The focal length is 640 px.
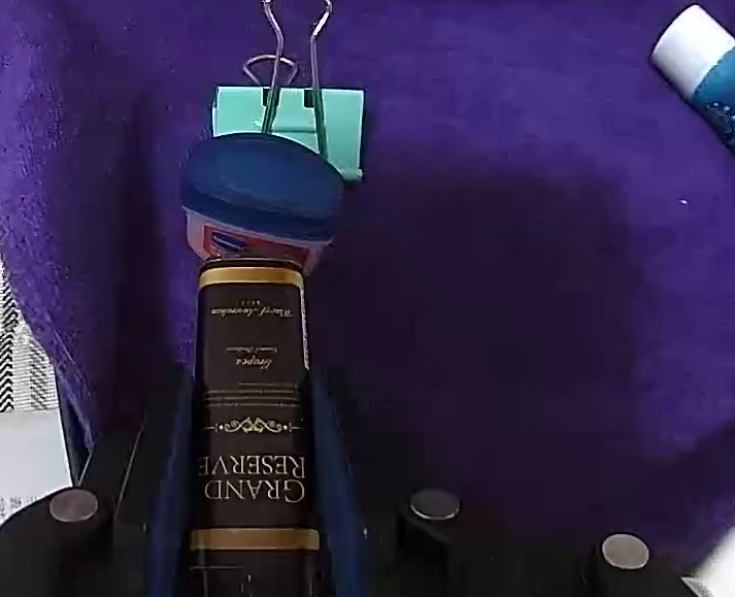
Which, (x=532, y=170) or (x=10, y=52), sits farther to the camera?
(x=532, y=170)

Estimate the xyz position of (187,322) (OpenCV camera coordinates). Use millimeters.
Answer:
(-43, 6, 149)

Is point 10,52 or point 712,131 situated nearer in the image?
point 10,52

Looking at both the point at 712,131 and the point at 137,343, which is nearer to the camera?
the point at 137,343

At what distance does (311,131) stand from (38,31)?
8.1 cm

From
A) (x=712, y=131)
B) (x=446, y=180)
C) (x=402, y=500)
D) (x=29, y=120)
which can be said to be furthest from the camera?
(x=712, y=131)

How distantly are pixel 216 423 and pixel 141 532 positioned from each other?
3.7 centimetres

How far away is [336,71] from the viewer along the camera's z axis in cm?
20.0

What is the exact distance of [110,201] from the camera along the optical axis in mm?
142

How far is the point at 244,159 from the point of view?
0.136 m

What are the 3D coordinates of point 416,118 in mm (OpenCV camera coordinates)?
(17, -58, 200)

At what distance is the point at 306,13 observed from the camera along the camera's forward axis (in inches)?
7.69

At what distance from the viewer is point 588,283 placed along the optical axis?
0.187m

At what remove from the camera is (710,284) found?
20.3 cm

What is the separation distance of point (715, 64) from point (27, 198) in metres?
0.256

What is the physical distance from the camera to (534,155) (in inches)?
8.13

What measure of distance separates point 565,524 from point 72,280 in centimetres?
13.2

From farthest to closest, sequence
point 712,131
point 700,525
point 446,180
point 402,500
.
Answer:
1. point 712,131
2. point 446,180
3. point 700,525
4. point 402,500

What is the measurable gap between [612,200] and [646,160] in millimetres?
33

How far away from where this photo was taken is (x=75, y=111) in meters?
0.141

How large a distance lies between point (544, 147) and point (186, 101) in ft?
0.396

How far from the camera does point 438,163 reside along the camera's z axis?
0.194 meters

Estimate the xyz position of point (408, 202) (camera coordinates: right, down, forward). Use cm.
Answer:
(1.2, -2.8, 18.4)
